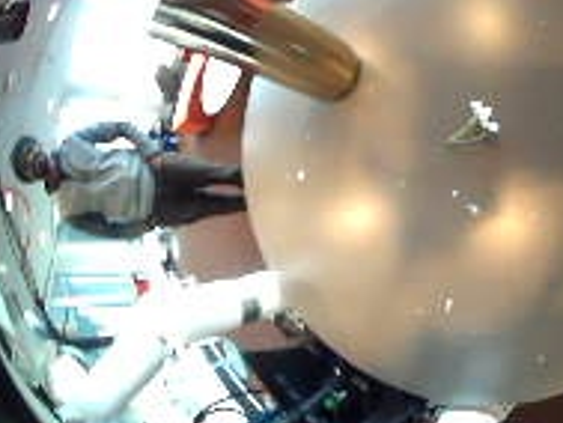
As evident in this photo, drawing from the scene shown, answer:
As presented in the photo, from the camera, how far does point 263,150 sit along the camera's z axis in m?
0.490

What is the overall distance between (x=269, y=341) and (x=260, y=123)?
221.9 centimetres

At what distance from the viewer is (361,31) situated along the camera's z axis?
0.268 meters

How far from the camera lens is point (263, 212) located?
0.500m

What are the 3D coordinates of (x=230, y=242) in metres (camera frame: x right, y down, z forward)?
(-0.550, 0.339, 2.512)

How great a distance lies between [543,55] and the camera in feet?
0.265

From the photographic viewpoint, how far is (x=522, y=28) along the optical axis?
8.9 cm

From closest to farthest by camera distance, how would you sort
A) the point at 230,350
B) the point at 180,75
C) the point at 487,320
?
the point at 487,320
the point at 230,350
the point at 180,75

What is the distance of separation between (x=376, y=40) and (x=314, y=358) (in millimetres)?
722

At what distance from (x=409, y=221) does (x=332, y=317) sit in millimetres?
216

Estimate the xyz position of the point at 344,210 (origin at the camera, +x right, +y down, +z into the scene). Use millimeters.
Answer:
(90, -1, 323)

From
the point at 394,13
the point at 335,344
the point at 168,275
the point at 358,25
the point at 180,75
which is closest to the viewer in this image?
the point at 394,13

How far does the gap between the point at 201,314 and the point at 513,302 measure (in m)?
0.453

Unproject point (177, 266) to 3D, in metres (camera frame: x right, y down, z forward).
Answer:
(-2.091, 1.110, 4.479)

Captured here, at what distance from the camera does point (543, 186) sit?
114 millimetres

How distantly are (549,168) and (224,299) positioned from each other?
20.58 inches

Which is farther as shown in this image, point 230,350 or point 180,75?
point 180,75

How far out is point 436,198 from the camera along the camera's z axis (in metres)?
0.211

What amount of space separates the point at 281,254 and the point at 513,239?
38.8 centimetres

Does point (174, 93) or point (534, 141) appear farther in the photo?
point (174, 93)

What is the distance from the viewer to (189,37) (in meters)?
0.186

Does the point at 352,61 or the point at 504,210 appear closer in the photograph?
the point at 504,210

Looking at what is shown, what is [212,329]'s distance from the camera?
1.323ft
